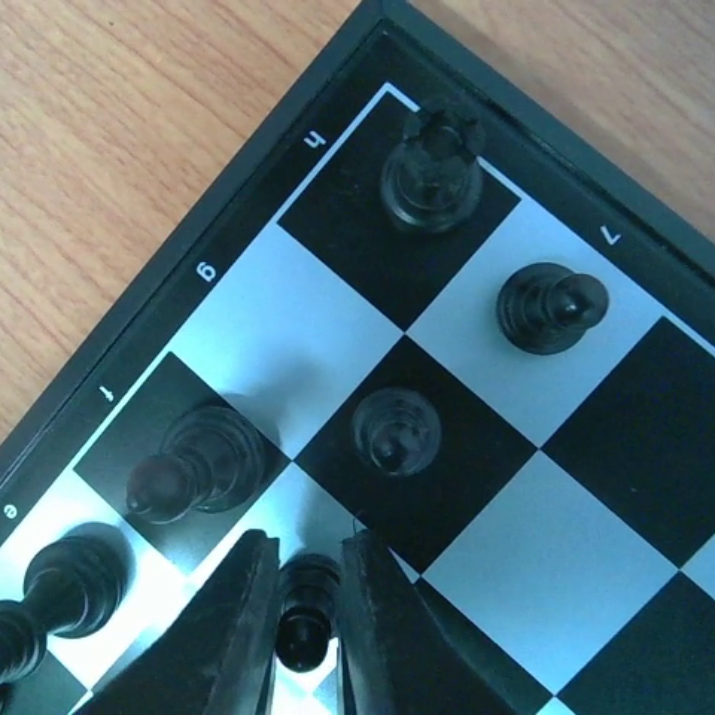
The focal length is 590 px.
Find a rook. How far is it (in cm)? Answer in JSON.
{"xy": [429, 167], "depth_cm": 8.0}
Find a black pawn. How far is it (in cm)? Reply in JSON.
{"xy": [307, 604], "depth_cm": 9.4}
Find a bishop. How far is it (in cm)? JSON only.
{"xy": [195, 464], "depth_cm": 8.8}
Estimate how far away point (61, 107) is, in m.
0.13
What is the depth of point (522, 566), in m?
0.10
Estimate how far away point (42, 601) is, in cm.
9.6
